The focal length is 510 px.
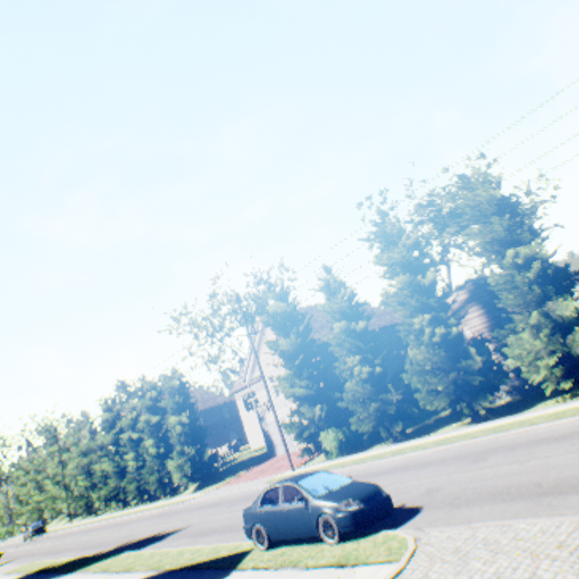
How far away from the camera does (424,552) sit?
1123 cm

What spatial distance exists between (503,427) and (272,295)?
1818 cm

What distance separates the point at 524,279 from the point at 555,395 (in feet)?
21.0

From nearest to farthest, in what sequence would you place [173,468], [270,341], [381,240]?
[381,240]
[270,341]
[173,468]

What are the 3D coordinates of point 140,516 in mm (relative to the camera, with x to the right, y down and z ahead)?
(-12202, 17859, 44076)

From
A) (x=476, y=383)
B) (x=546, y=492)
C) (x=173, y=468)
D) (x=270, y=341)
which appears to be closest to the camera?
(x=546, y=492)

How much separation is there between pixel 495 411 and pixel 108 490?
154ft

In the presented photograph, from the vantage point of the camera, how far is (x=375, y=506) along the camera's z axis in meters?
14.1

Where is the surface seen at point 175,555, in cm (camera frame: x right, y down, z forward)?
(-430, 963, 2050)

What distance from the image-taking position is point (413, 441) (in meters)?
27.4

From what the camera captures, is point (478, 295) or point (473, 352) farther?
point (478, 295)

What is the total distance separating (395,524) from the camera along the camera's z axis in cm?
1417

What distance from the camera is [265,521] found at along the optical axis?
1599cm

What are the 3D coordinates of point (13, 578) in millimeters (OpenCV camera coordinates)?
(-16574, 16841, 32739)

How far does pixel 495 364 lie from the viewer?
26793 mm

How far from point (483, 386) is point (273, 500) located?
572 inches

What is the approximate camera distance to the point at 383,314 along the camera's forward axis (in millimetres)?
50056

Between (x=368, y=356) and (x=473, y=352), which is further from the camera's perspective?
(x=368, y=356)

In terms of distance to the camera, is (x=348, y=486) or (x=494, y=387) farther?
(x=494, y=387)

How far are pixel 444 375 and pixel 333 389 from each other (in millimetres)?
9840

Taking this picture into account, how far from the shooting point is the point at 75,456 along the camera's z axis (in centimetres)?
7260

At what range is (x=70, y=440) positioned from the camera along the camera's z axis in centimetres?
7286

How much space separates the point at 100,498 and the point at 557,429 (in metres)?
57.2
